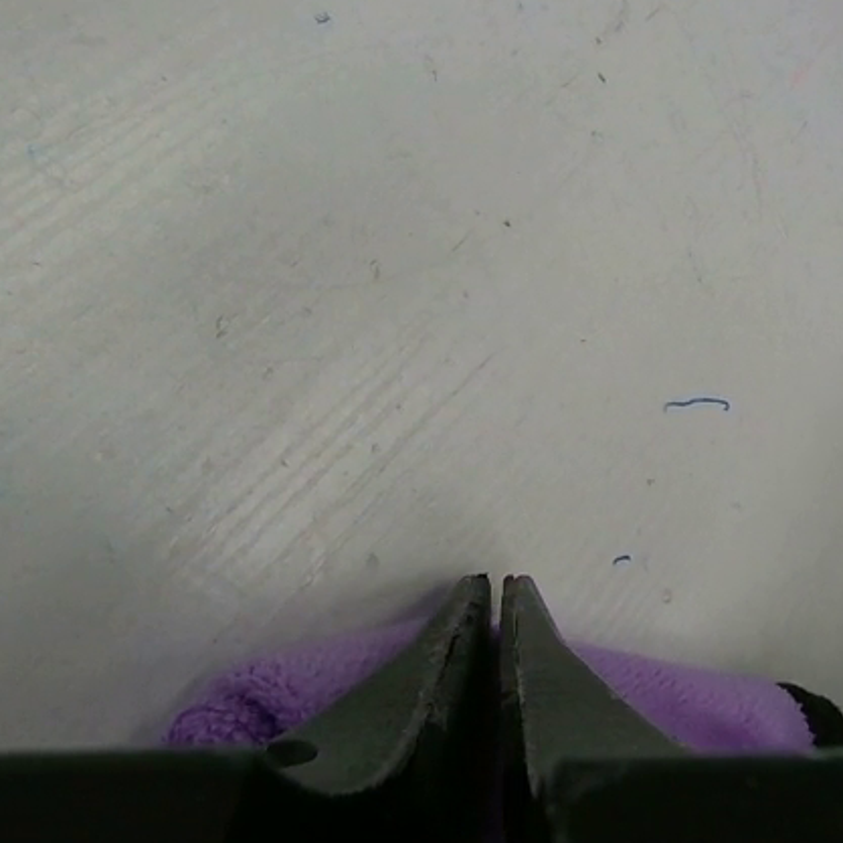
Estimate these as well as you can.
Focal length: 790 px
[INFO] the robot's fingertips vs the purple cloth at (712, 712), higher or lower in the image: higher
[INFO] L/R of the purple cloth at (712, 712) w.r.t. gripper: right
